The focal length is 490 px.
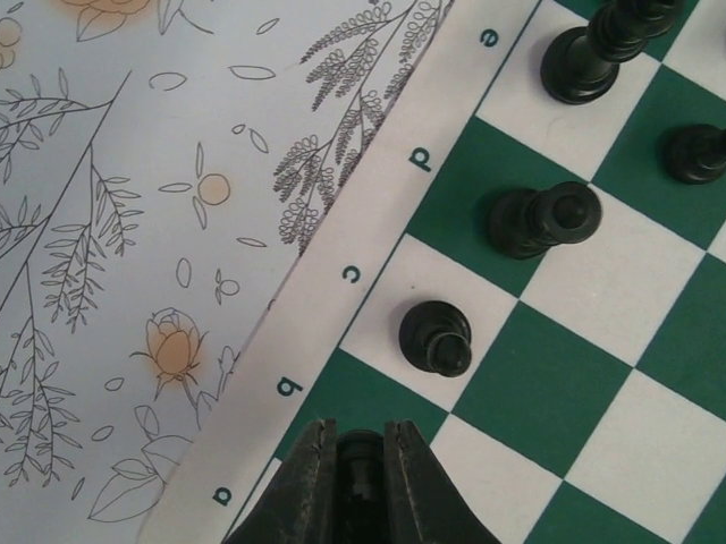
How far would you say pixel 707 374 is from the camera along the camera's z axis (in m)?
0.14

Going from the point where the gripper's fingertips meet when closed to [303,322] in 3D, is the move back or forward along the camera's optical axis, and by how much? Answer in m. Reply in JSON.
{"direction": "forward", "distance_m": 0.044}

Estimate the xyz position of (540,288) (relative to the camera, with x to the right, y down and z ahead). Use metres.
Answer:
(0.049, 0.005, 0.137)

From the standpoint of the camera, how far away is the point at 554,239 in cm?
10.2

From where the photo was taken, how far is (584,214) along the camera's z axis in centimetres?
9.8

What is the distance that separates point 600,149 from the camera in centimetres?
13.5

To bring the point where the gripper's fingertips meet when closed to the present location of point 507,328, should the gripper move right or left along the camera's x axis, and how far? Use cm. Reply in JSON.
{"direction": "right", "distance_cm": 4.1}

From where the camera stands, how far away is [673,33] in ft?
0.44

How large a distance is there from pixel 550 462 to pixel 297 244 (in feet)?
0.31

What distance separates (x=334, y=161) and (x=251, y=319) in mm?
51

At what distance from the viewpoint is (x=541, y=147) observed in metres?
0.14

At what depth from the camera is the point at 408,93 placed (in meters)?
0.14

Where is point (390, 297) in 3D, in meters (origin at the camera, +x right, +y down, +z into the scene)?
(0.008, 0.007, 0.138)

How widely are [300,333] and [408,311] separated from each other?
1.24 inches

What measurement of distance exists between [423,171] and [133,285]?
0.294 feet

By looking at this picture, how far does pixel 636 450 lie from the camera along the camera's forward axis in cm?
13.8

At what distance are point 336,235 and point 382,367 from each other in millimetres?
40

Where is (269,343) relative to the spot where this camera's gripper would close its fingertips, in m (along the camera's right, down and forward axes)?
(-0.026, -0.014, 0.045)

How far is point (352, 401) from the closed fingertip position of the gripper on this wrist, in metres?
0.04

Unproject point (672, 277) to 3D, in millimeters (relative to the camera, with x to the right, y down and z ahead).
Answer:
(85, 1, 136)

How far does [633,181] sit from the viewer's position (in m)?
0.14

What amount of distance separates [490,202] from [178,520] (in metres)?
0.13
